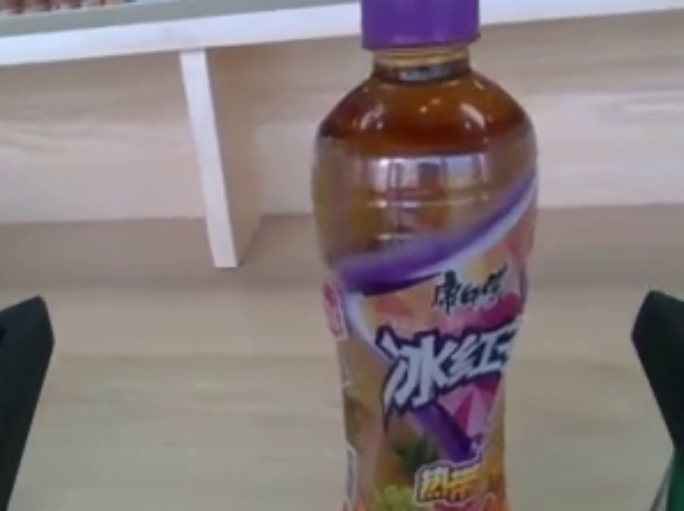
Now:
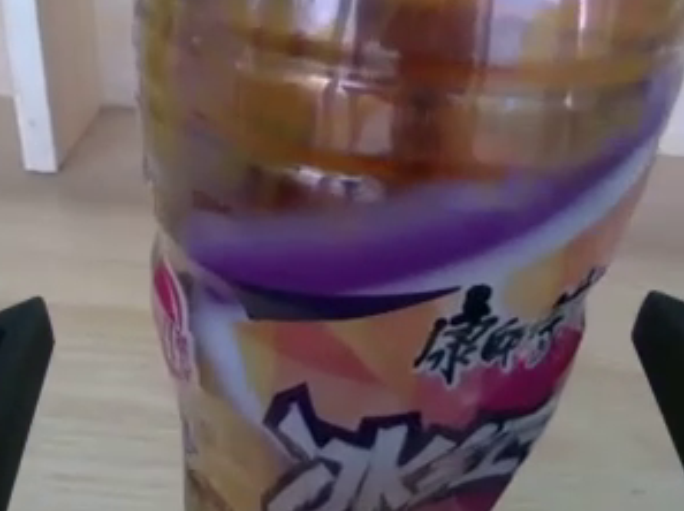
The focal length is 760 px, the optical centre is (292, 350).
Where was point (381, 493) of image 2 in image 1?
[431, 376]
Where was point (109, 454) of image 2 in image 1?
[294, 443]
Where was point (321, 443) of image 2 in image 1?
[399, 347]
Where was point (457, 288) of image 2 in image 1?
[441, 272]
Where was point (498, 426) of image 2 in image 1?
[477, 336]
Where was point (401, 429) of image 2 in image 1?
[431, 337]
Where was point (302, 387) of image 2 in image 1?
[388, 323]
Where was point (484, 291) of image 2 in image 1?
[452, 272]
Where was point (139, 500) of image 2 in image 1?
[316, 469]
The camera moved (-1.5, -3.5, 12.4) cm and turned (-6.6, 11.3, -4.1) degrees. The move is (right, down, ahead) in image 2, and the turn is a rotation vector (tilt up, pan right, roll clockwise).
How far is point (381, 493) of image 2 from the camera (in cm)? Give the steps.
In image 1: (431, 376)
Lens distortion: small
Without the rotation = (431, 376) rotated by (6.6, -11.3, 4.1) degrees = (281, 293)
Disparity in y = 293 - 493 = -200 px
Pixels from centre = 293 - 350 = -57 px
Depth = (focal length * move down - pixels from centre * move ahead) / disparity = (760 * (-3.5) - (-57) * 12.4) / (-200) = (-2660 - (-706.8)) / (-200) = -1953.2 / (-200) = 9.8 cm
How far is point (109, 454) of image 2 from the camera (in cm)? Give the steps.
In image 1: (294, 443)
Lens distortion: small
Without the rotation = (294, 443) rotated by (6.6, -11.3, 4.1) degrees = (139, 350)
Disparity in y = 350 - 454 = -104 px
Pixels from centre = 350 - 350 = 0 px
Depth = (focal length * move down - pixels from centre * move ahead) / disparity = (760 * (-3.5) - 0 * 12.4) / (-104) = (-2660 - 0) / (-104) = -2660 / (-104) = 25.6 cm
